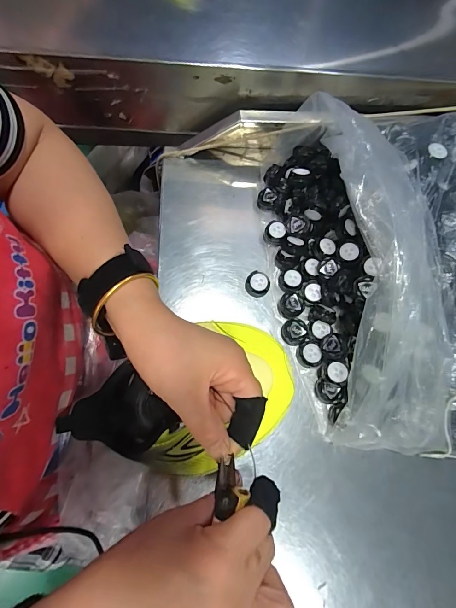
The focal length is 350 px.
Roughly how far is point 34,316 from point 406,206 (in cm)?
32.6

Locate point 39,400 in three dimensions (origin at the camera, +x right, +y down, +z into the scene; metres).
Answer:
(-0.146, 0.071, 0.282)

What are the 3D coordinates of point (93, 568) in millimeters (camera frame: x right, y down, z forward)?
(-80, 153, 232)

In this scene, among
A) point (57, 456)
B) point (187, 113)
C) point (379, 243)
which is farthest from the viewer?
point (187, 113)

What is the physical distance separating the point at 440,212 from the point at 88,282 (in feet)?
1.09

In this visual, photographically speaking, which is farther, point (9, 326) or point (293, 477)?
point (293, 477)

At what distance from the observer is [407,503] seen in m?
0.38

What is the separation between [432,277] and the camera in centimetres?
32.3

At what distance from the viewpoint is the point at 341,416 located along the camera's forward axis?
372 mm

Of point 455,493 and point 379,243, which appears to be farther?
point 455,493

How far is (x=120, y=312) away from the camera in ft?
0.85

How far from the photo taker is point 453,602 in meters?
0.36

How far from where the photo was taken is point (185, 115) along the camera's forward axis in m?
0.41

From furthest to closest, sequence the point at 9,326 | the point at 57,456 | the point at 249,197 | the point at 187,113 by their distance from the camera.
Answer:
the point at 249,197 > the point at 187,113 > the point at 57,456 > the point at 9,326

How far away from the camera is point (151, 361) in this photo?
9.85 inches

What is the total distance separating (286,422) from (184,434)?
0.11m

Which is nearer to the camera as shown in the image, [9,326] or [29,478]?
[9,326]

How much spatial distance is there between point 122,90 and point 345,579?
1.783ft

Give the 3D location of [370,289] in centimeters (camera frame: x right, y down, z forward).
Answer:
(14.6, -1.9, 36.1)

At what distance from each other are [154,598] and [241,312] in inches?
9.79

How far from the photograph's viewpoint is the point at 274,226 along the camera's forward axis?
0.41 m

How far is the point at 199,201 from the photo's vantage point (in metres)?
0.44

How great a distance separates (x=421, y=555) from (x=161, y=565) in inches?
10.92
